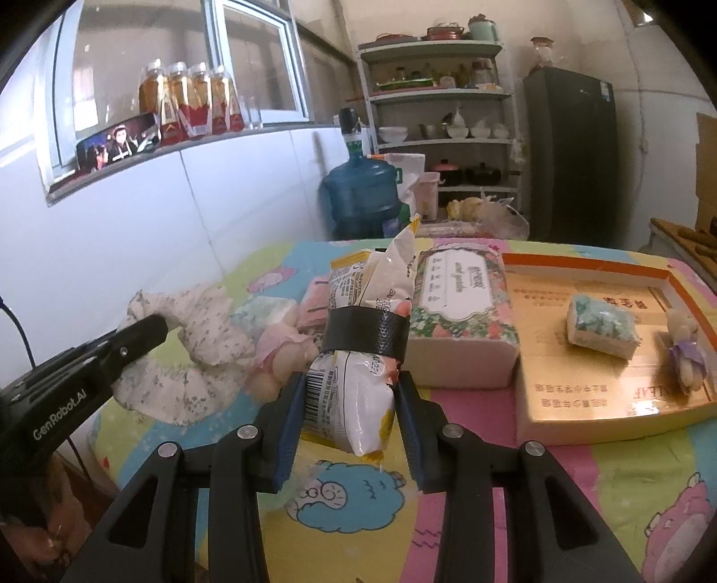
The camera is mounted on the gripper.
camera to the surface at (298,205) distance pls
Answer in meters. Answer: About 0.774 meters.
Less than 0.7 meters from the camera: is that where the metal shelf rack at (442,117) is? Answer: no
